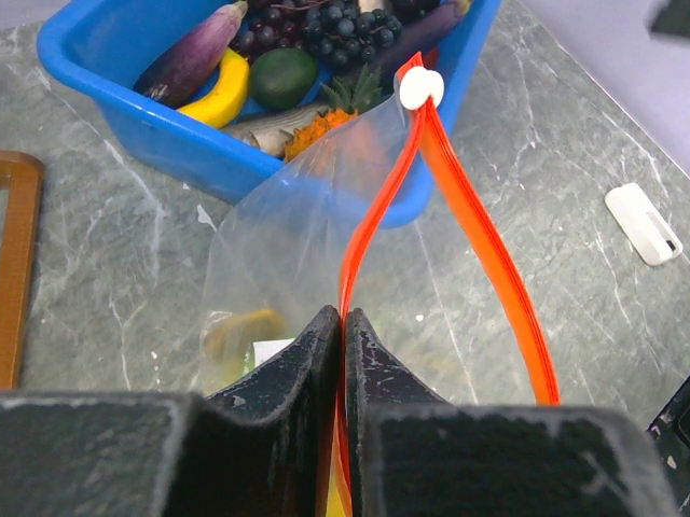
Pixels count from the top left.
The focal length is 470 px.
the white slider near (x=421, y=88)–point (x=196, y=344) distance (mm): 304
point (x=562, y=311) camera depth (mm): 491
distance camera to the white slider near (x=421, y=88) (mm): 169
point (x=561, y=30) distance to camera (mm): 745
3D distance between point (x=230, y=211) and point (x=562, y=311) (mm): 362
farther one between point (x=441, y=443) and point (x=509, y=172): point (x=509, y=172)
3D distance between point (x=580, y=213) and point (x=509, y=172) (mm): 102
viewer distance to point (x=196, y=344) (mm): 395
